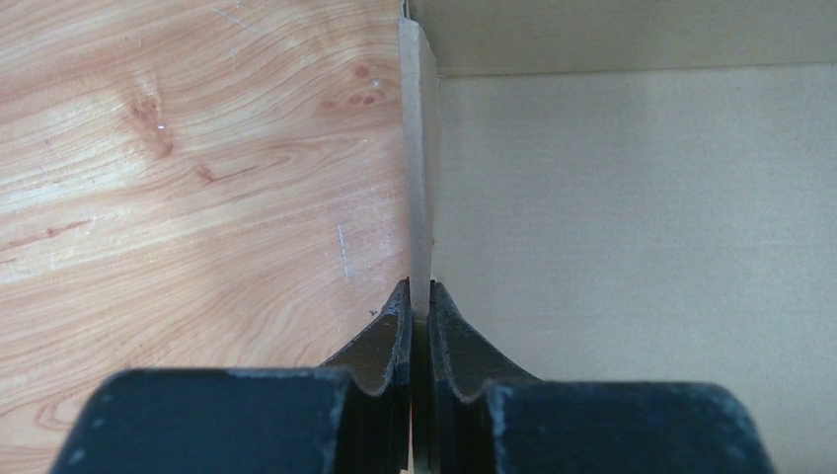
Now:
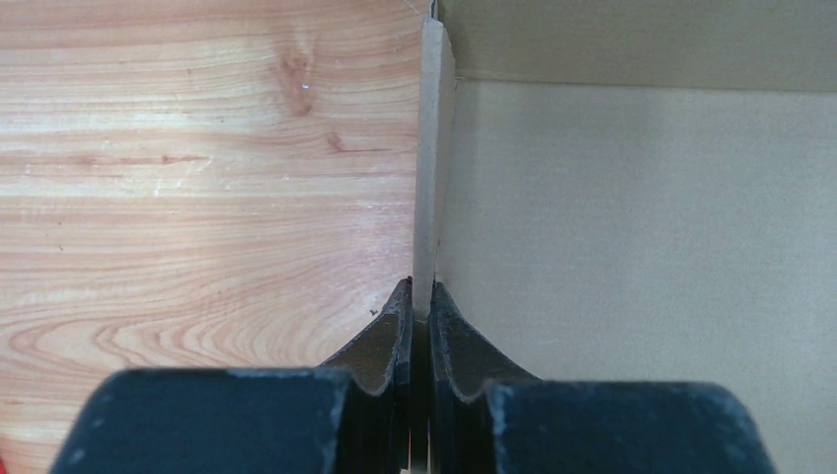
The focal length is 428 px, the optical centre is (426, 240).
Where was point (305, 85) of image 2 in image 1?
[160, 126]
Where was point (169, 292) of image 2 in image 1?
[94, 358]
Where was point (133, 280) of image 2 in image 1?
[57, 356]
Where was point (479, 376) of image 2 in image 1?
on the gripper
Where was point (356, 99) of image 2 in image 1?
[212, 126]
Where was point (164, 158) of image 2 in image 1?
[49, 231]
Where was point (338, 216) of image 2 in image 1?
[229, 244]
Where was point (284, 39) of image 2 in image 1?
[127, 86]
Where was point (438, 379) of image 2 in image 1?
on the gripper
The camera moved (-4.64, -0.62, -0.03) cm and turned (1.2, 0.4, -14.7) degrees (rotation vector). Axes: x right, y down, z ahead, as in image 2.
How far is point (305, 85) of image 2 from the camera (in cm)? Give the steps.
In image 1: (160, 126)
Lens distortion: small
Corrected for the turn = (160, 126) rotated by (-1.2, -0.4, 14.7) degrees = (194, 71)
Shift in x = 194 - 305 = -111 px
Pixels from centre = 194 - 426 = -232 px
Depth = (focal length · move right - pixels from centre · move ahead) / shift = (428 · (-4.64) - (-232) · (-0.03)) / (-111) = (-1985.92 - 6.96) / (-111) = -1992.88 / (-111) = 18.0 cm
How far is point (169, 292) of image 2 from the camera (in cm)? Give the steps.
In image 1: (94, 358)
Lens distortion: small
Corrected for the turn = (94, 358) rotated by (-1.2, -0.4, 14.7) degrees = (67, 279)
Shift in x = 67 - 169 = -102 px
Pixels from centre = 67 - 426 = -359 px
Depth = (focal length · move right - pixels from centre · move ahead) / shift = (428 · (-4.64) - (-359) · (-0.03)) / (-102) = (-1985.92 - 10.77) / (-102) = -1996.69 / (-102) = 19.6 cm
